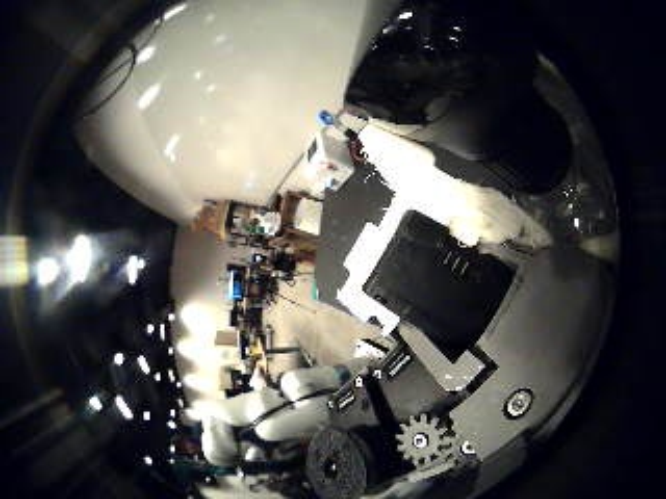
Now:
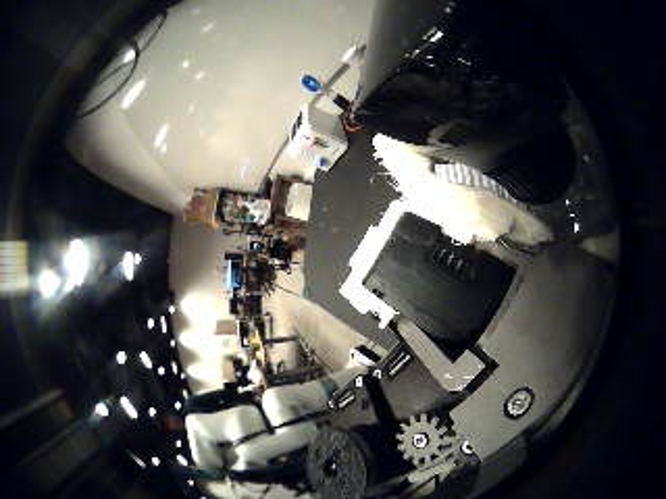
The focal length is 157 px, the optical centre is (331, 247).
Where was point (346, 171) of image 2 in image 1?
[353, 189]
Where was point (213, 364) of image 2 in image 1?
[211, 375]
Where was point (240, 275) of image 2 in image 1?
[242, 287]
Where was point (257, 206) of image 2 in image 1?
[267, 219]
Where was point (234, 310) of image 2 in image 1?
[234, 322]
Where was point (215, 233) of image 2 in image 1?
[221, 245]
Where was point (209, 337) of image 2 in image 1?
[208, 348]
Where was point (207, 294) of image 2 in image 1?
[207, 305]
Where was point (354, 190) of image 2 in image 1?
[360, 206]
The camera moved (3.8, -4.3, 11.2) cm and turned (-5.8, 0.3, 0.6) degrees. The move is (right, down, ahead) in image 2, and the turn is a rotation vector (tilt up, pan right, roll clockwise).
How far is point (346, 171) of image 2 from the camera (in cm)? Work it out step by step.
Same point in image 1: (353, 189)
Lens distortion: small
Without the rotation = (353, 189) rotated by (5.8, -0.3, -0.6) degrees = (352, 170)
Shift in x = 352 - 346 = 6 px, too small to triangulate
Depth ≈ 53.5 cm
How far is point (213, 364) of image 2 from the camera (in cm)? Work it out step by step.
Same point in image 1: (211, 375)
Lens distortion: too large to triangulate
Depth ≈ 401.9 cm
